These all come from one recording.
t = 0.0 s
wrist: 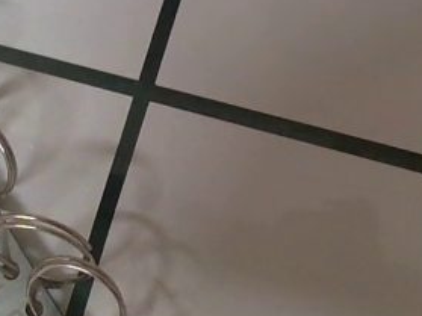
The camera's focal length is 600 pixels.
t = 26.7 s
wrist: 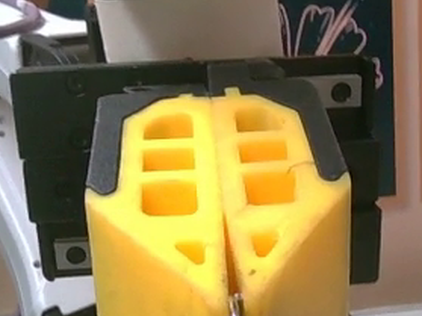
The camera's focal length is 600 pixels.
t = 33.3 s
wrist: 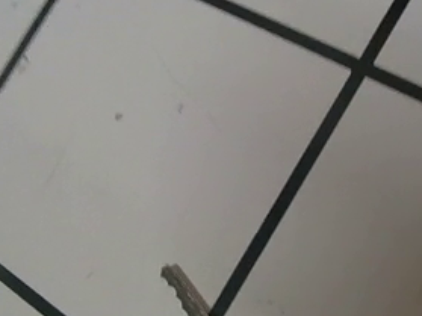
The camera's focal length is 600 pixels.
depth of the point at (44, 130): 182 millimetres
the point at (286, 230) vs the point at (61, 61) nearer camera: The point at (286, 230)
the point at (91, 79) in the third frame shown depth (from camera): 181 millimetres
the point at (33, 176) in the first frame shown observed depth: 138 millimetres
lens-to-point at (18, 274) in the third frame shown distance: 173 millimetres
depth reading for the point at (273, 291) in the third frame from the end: 125 millimetres
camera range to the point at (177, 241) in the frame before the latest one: 100 millimetres
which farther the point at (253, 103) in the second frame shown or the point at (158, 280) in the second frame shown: The point at (253, 103) in the second frame shown
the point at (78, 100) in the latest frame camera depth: 181 millimetres
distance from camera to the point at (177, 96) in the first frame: 136 millimetres
